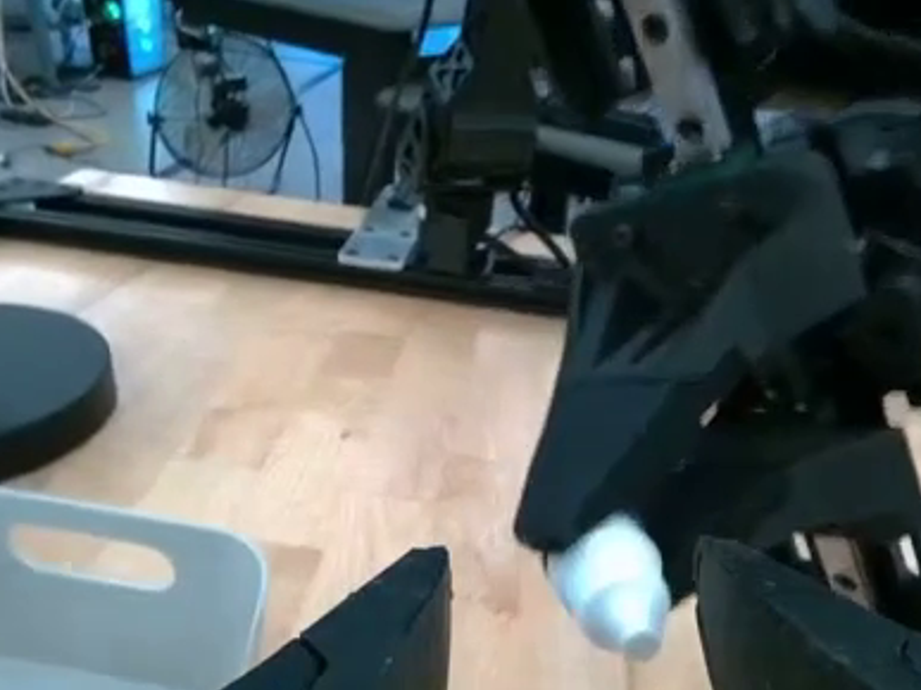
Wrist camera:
How much up-down offset separates the white cap @ [605, 581] from the TCP's approach line in the tool frame (mm)? No need to be exact.
Answer:
Down 10 mm
Tell me the along-axis distance from the gripper's tips to the white cap @ [605, 581]. Report lengths in mm. No need to be exact.
Answer:
12 mm
lateral offset of the white cap @ [605, 581] from the gripper fingers (mm)? No need to be exact.
Answer:
Right 7 mm
